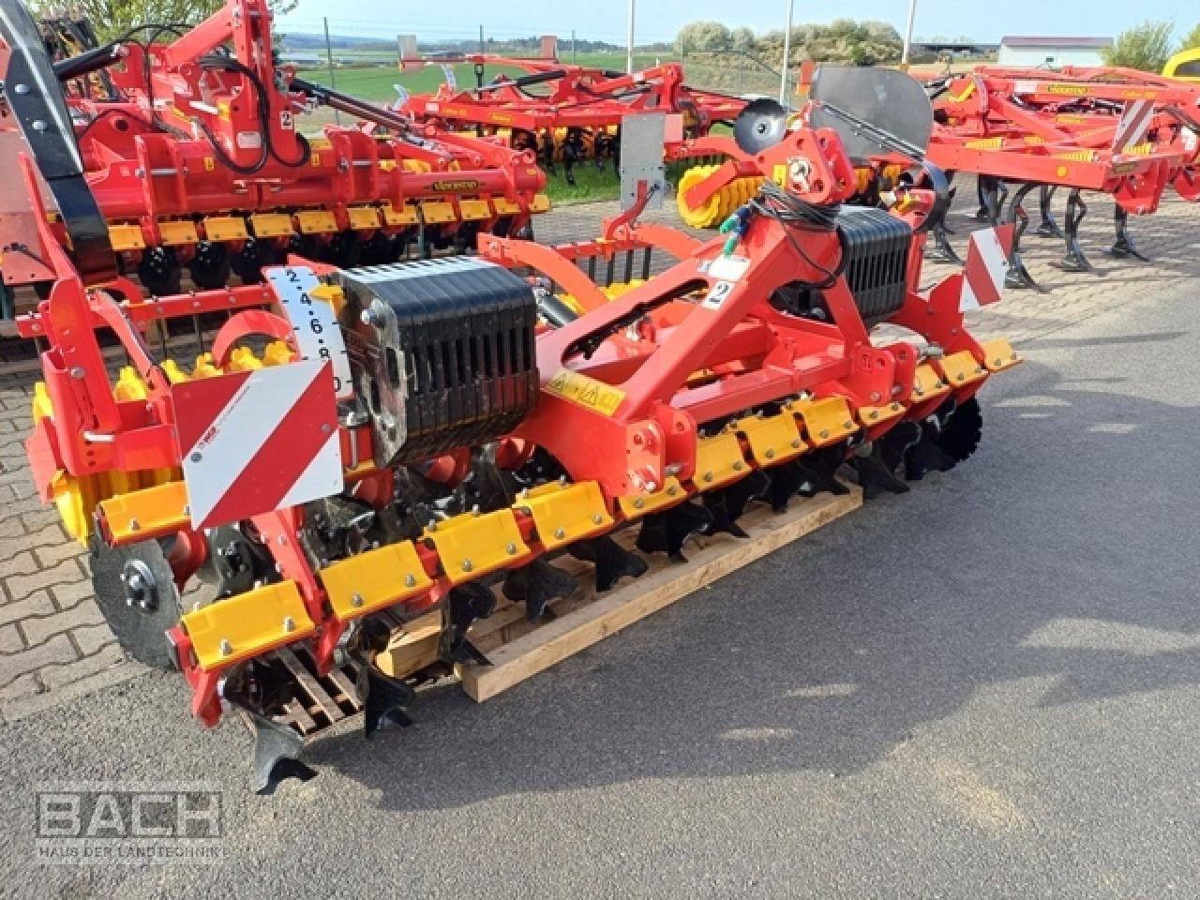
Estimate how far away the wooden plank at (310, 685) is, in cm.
292.0
